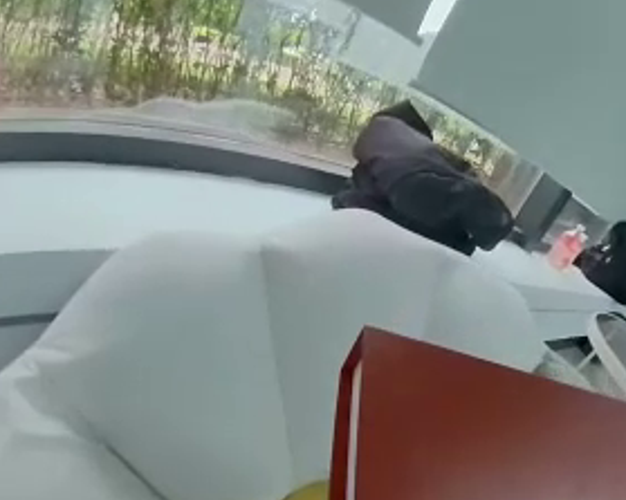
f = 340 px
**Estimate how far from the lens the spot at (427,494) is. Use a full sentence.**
The camera sees the spot at (427,494) at a depth of 8.3 cm.

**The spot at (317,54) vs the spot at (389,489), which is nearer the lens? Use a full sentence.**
Checking the spot at (317,54) against the spot at (389,489), the one with less depth is the spot at (389,489).

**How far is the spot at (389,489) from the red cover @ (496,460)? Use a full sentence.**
From the spot at (389,489) to the red cover @ (496,460) it is 4.0 cm.

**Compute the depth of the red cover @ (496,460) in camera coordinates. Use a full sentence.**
Looking through the camera, the red cover @ (496,460) is about 8.7 cm away.

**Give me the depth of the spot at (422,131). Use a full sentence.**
The spot at (422,131) lies at roughly 82.8 cm from the camera.

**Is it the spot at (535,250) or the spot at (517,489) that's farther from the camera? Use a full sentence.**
Of the two, the spot at (535,250) and the spot at (517,489), the farther is the spot at (535,250).

